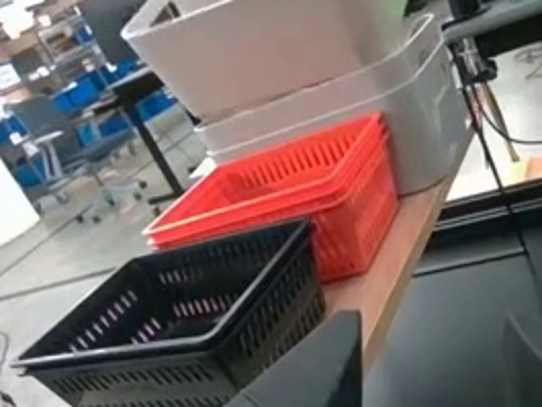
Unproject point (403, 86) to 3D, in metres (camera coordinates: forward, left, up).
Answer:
(0.465, -0.095, 0.083)

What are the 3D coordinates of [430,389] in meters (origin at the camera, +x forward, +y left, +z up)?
(0.515, -0.128, -0.149)

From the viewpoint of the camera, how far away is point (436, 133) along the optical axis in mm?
491

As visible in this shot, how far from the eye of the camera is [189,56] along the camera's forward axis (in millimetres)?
492

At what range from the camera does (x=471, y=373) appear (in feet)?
1.665

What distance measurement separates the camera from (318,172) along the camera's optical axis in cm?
50.5

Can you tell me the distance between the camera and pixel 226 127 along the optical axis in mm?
529

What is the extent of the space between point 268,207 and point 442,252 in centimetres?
35.3

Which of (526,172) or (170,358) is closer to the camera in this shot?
(170,358)

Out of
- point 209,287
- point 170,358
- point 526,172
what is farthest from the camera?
point 526,172

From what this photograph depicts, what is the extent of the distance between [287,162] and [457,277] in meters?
0.242

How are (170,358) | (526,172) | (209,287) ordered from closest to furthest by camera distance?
(170,358) → (209,287) → (526,172)

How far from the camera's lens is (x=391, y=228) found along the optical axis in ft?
1.497

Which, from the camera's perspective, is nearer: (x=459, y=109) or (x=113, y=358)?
(x=113, y=358)

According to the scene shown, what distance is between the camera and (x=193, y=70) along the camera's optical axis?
501mm

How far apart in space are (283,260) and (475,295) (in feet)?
1.037

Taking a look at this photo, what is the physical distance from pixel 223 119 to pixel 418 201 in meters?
0.164

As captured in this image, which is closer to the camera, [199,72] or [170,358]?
[170,358]

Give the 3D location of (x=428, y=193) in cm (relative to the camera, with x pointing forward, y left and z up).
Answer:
(48.6, -11.8, 0.8)

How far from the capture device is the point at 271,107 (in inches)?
19.76

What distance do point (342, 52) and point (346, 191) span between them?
4.52 inches

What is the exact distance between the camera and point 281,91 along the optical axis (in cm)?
49.4
